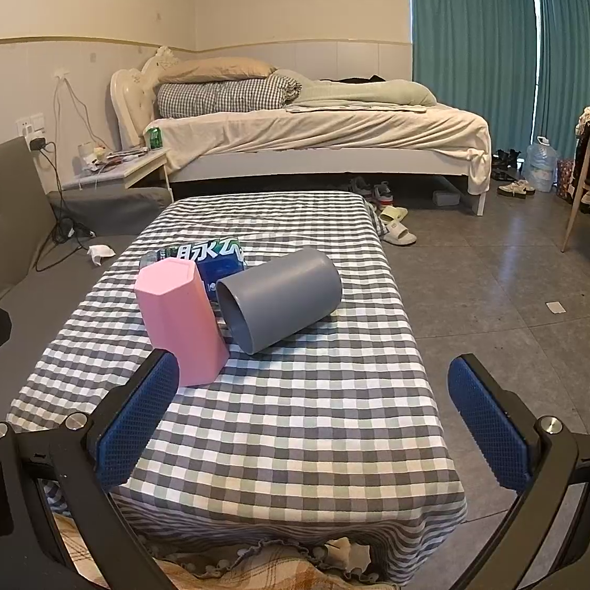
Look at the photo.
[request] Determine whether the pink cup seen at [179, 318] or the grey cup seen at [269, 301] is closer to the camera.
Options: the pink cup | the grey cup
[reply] the pink cup
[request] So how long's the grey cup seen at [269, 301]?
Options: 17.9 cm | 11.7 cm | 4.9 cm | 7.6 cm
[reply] 11.7 cm
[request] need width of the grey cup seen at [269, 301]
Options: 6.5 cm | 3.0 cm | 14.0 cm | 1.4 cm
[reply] 6.5 cm
